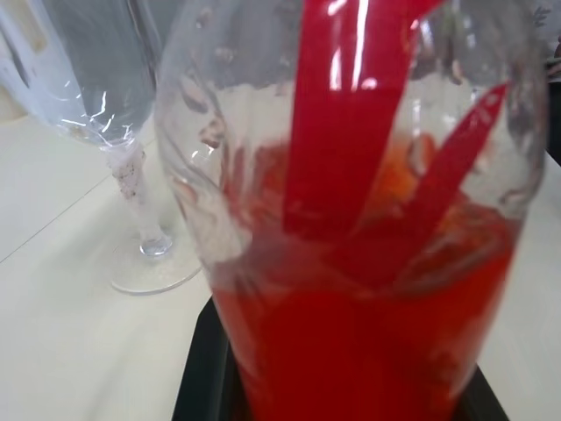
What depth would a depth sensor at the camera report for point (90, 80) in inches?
6
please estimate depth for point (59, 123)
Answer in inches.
6
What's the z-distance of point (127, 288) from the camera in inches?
8
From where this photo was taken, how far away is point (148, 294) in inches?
8
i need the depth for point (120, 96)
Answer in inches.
7
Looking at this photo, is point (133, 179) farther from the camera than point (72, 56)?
Yes
